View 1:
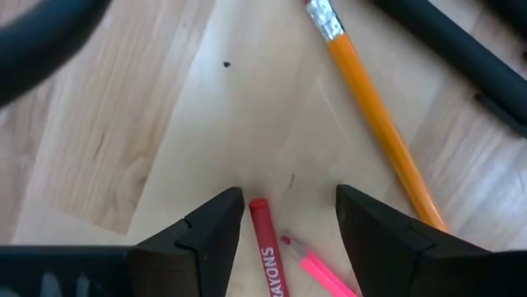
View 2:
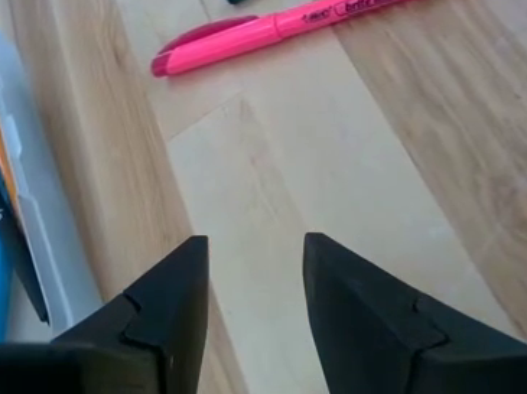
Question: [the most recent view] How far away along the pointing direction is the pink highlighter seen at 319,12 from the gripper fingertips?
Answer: 9.7 cm.

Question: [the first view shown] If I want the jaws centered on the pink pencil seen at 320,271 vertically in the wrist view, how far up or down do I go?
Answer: Down: 2.8 cm.

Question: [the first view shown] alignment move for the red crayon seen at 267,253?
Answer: Left: 0.9 cm, then down: 1.9 cm.

